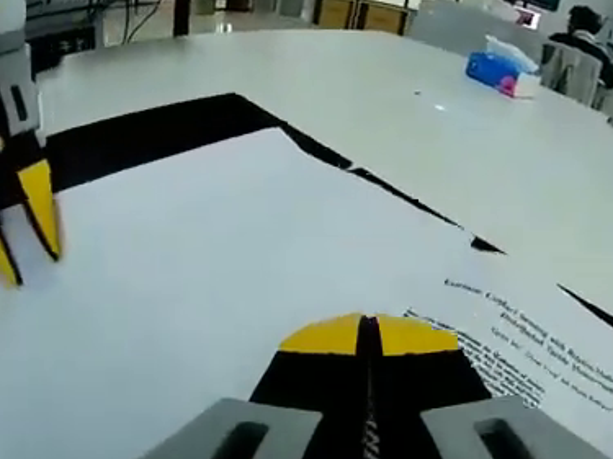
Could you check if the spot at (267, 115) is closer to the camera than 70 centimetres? Yes.
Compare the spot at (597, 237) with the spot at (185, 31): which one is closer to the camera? spot at (597, 237)
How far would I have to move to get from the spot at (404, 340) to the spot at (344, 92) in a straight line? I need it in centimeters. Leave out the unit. 36.6
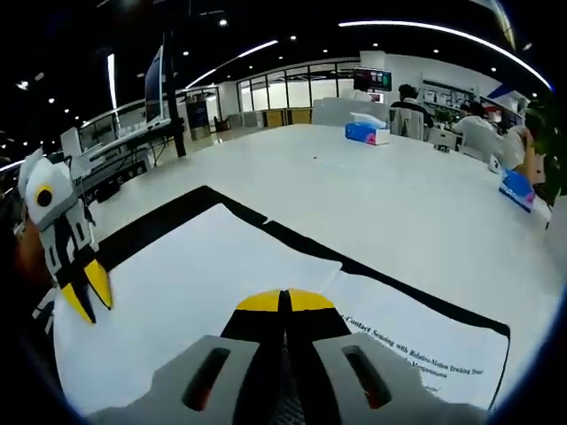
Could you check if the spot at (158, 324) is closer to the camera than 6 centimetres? No.
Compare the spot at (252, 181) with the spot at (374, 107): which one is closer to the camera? spot at (252, 181)
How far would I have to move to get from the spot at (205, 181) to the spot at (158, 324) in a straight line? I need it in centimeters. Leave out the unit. 29.9
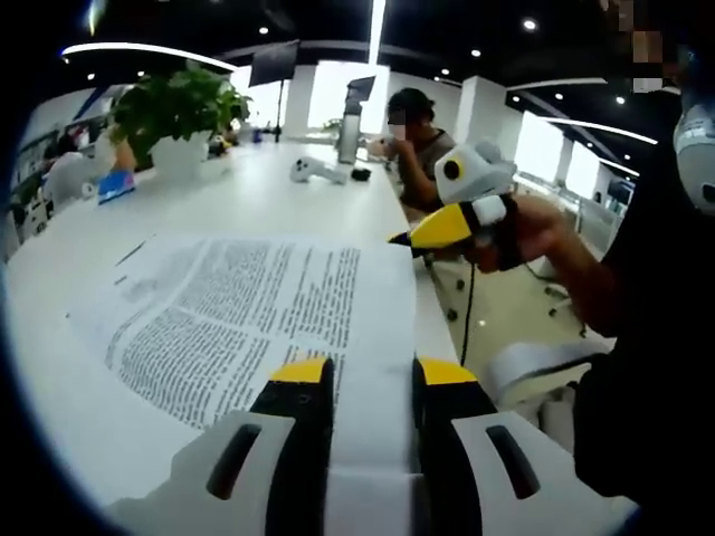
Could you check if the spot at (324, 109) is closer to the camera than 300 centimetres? No.
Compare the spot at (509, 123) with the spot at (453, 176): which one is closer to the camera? spot at (453, 176)
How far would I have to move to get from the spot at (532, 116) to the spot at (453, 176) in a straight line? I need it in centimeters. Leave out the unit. 617.3
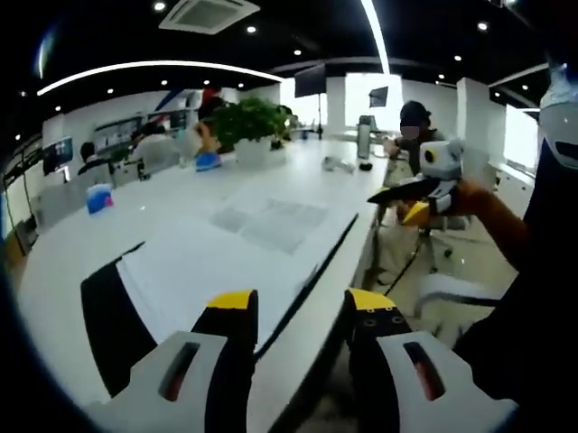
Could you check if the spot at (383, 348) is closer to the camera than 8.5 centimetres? Yes.
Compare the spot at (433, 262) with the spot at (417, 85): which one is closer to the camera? spot at (433, 262)
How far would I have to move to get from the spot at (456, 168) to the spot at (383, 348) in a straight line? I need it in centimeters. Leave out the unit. 31.9
